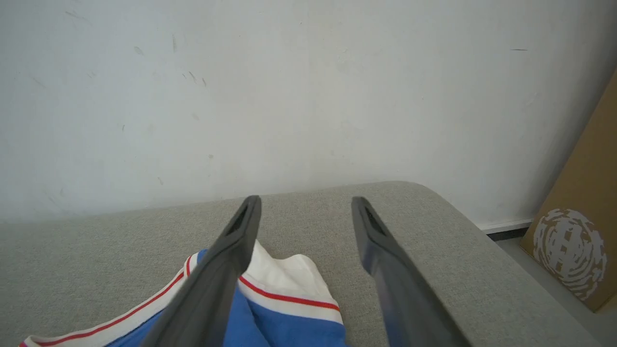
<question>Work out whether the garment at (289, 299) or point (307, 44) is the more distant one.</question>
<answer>Point (307, 44)</answer>
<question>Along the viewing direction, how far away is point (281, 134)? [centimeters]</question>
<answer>49.9 cm</answer>
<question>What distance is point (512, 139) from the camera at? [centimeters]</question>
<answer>57.2 cm</answer>
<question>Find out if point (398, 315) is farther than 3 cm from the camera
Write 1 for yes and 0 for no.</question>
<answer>1</answer>
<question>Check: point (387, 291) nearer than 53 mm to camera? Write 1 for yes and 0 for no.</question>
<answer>0</answer>
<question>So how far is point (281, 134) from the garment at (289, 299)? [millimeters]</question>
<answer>342 mm</answer>
